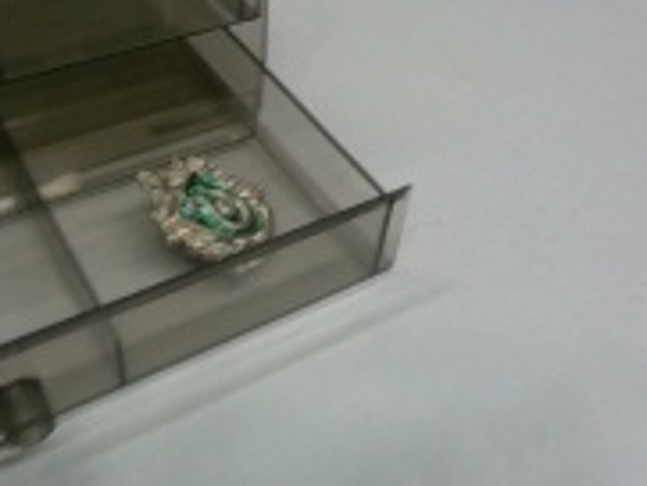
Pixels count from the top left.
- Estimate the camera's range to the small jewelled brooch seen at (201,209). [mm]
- Roughly 211 mm
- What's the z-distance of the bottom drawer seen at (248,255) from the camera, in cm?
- Roughly 17.6 cm
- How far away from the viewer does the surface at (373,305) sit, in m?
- Roughly 0.209 m
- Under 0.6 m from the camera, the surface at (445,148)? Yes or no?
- Yes
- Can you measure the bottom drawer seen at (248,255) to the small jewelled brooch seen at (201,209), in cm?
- Roughly 4.0 cm
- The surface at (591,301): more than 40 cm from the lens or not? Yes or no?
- No
